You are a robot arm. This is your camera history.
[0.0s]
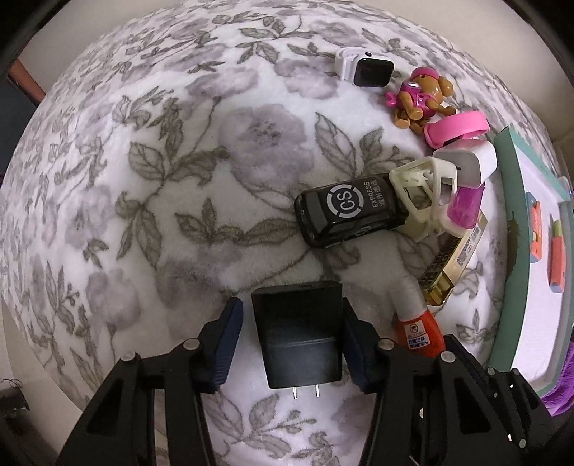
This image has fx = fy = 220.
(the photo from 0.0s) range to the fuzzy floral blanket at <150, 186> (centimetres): 13.0
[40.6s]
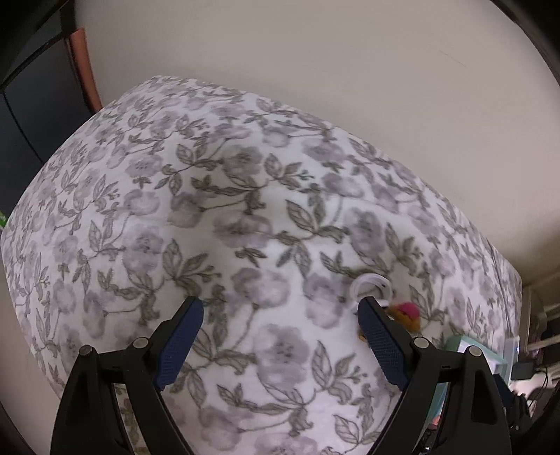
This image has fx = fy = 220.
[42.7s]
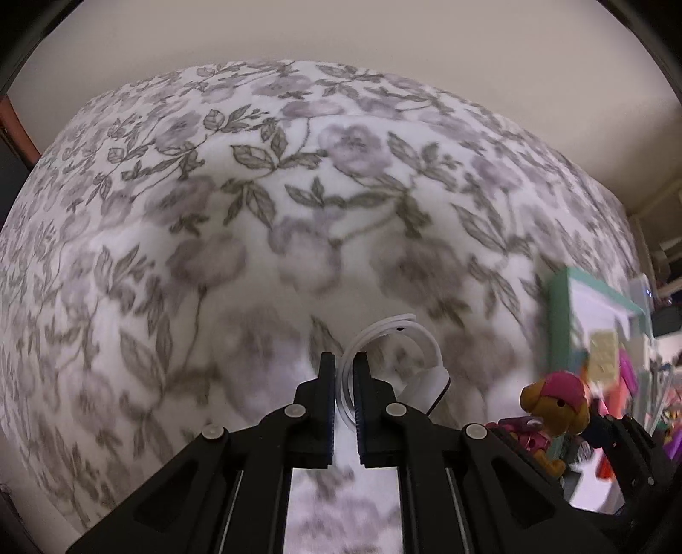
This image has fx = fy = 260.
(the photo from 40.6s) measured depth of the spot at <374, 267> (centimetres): 25.9
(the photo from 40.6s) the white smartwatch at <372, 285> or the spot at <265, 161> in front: white smartwatch at <372, 285>
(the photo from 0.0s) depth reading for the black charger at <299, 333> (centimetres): 9.3
